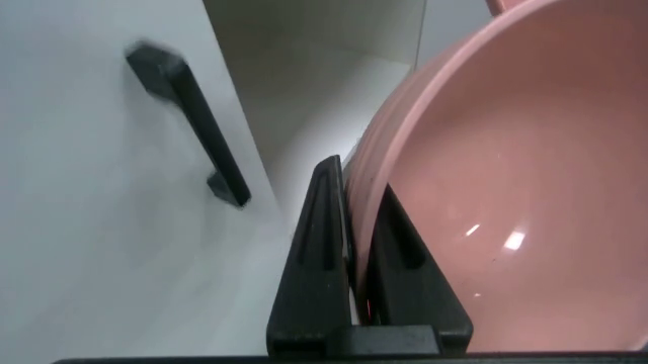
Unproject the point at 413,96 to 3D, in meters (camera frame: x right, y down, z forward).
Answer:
(0.024, -0.023, 0.084)

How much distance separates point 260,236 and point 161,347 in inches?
3.82

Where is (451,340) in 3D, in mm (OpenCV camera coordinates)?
(25, 30, 63)

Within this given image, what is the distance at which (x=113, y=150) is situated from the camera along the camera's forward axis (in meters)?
0.122

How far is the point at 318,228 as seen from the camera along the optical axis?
8.7cm

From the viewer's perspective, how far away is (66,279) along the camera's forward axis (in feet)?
0.412

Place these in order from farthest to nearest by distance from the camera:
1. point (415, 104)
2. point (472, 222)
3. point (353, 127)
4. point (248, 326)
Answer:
point (353, 127), point (248, 326), point (472, 222), point (415, 104)

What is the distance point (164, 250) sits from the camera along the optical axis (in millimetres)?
167

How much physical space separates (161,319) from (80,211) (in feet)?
0.309

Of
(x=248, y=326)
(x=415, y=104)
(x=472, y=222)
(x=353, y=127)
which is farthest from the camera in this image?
(x=353, y=127)

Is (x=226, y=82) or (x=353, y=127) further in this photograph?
(x=353, y=127)

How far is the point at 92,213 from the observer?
124mm

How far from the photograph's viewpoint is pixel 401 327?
0.203 ft

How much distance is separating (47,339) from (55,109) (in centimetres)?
9.2

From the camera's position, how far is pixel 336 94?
0.543m

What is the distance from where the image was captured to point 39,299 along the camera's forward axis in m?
0.120

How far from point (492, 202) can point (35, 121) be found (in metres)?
0.170

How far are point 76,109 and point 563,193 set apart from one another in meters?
0.190

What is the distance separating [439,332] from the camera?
6.3 cm

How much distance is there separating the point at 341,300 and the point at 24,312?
0.121 m

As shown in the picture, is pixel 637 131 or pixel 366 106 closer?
pixel 637 131

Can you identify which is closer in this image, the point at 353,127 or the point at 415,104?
the point at 415,104

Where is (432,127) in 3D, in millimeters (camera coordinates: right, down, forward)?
(43, -23, 126)
